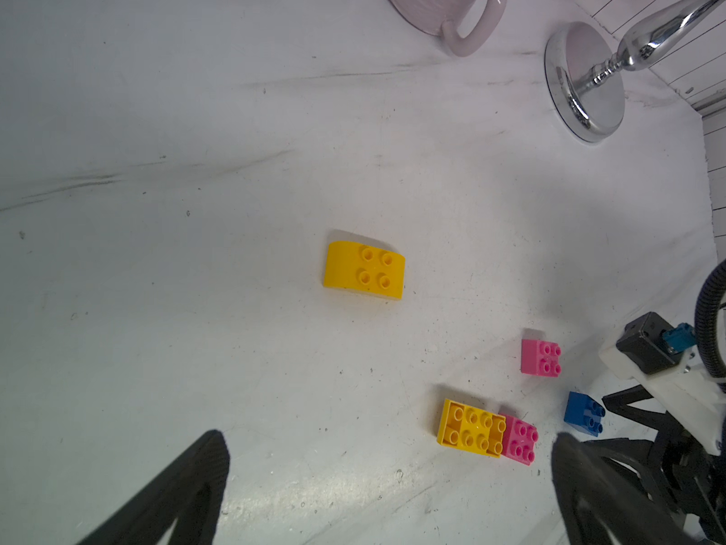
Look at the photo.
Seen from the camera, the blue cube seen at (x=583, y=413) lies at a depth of 319 mm.
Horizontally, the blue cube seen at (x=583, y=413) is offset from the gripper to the right.
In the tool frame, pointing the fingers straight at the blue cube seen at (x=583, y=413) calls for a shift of 200 mm right and 178 mm down.
